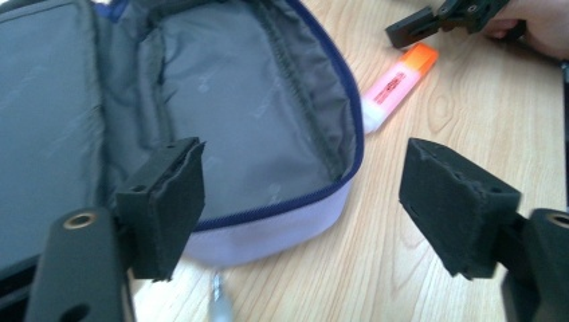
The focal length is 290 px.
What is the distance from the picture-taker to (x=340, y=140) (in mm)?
191

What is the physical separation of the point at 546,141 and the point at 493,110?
0.047 metres

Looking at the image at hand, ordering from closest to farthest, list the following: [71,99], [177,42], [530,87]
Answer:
[71,99] < [177,42] < [530,87]

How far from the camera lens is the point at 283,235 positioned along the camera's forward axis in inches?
5.93

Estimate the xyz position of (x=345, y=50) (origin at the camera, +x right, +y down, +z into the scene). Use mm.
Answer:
(56, -102, 266)

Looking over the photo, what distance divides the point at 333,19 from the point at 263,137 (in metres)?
0.167

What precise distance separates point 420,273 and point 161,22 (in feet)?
0.877

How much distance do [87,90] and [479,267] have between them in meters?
0.197

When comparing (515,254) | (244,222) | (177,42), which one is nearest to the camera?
(515,254)

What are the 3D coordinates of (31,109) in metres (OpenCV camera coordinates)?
(-0.144, -0.029, 0.164)

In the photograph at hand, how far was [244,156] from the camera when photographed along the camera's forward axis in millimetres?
188

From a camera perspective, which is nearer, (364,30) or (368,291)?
(368,291)

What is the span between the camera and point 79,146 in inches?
5.93

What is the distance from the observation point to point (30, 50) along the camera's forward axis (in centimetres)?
18.1

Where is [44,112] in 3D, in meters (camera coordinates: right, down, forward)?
(-0.135, -0.028, 0.162)

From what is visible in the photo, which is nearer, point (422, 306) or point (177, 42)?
point (422, 306)

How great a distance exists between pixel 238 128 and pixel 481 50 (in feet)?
0.856

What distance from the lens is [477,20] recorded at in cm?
22.8

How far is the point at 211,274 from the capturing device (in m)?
0.159

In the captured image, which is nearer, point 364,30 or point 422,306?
point 422,306

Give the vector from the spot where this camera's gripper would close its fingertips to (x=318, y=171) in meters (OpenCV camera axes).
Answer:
(0.012, 0.004, 0.074)

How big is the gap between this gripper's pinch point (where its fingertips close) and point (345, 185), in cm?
4.7

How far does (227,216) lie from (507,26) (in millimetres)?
320

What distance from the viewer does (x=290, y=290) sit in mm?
160

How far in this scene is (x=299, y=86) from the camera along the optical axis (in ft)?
0.711

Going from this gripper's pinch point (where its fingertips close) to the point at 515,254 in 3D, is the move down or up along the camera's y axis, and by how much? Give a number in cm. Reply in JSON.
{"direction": "down", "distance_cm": 2.0}

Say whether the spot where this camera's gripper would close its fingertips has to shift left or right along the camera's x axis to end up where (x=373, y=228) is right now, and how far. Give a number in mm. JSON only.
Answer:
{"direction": "right", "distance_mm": 46}
